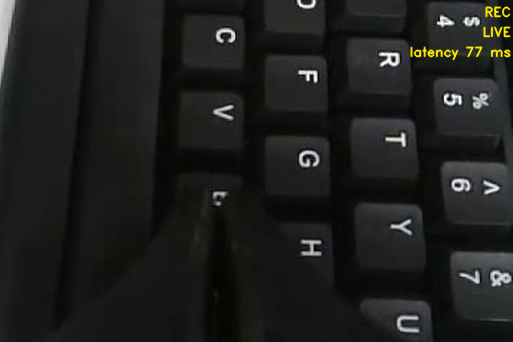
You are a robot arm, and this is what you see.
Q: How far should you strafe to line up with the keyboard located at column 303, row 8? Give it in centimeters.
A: 2.1 cm right
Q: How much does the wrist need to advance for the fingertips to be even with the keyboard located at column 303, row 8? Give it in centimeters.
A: approximately 4.9 cm
